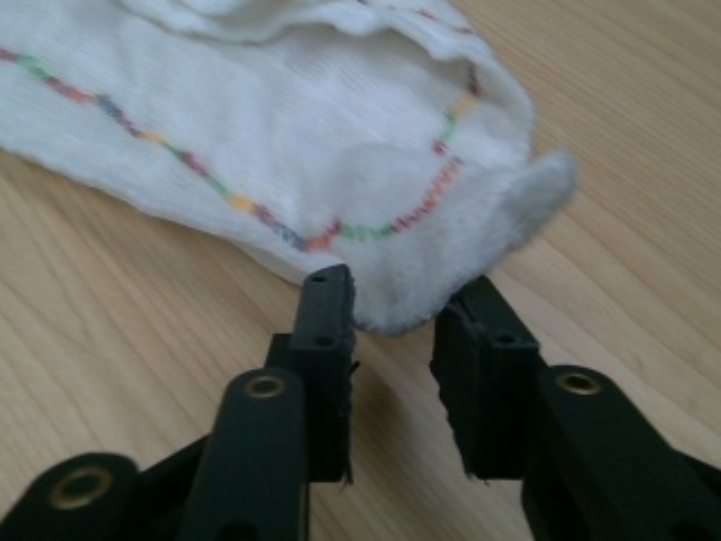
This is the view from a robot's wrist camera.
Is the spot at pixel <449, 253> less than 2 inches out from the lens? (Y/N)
N
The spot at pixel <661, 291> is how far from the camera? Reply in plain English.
From the lens, the spot at pixel <661, 291> is about 14.7 centimeters away.
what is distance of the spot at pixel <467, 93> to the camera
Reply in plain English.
Along the camera's viewing axis, the spot at pixel <467, 93> is 15.1 centimeters out.
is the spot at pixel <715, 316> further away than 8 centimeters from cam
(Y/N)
Y
